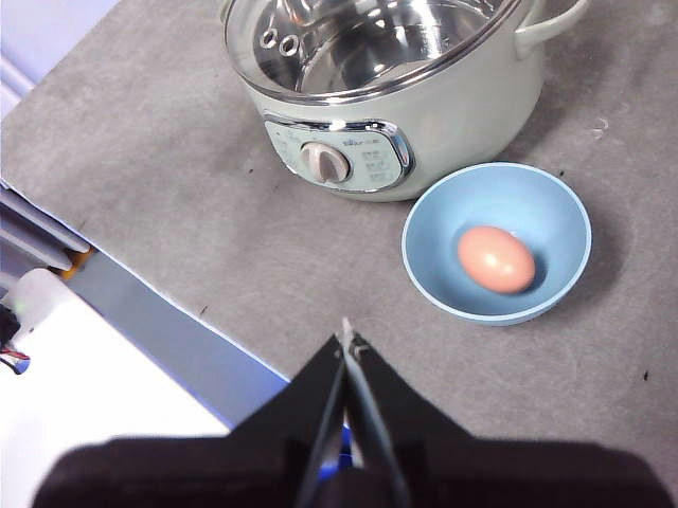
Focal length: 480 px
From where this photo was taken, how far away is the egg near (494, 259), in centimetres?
The camera is 33.1 centimetres from the egg near (494, 259).

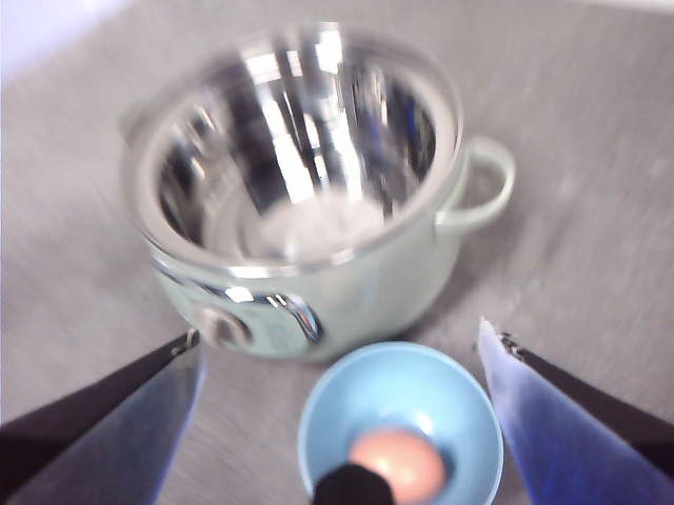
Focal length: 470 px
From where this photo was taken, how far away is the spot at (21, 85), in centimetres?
The camera is 70.0 centimetres from the spot at (21, 85).

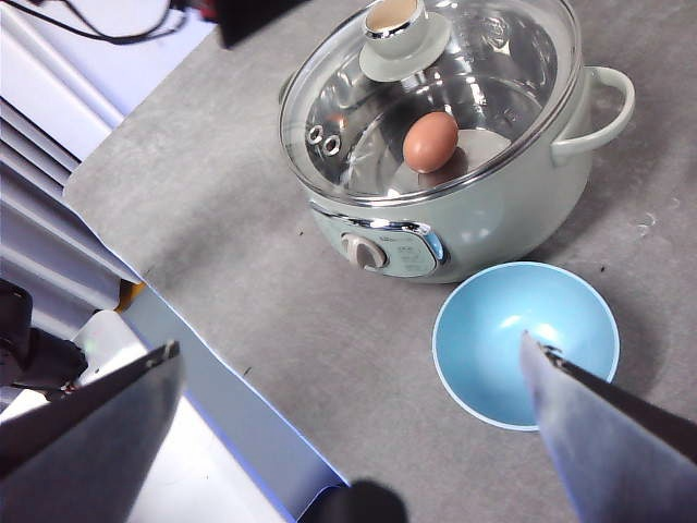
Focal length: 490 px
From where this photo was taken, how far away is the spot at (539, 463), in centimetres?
The camera is 34.3 centimetres from the spot at (539, 463).

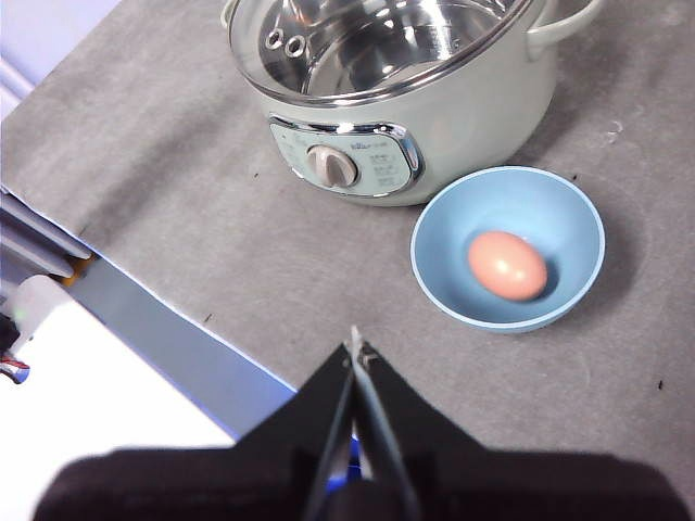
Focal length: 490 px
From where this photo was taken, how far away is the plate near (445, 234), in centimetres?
The camera is 36.4 centimetres from the plate near (445, 234).

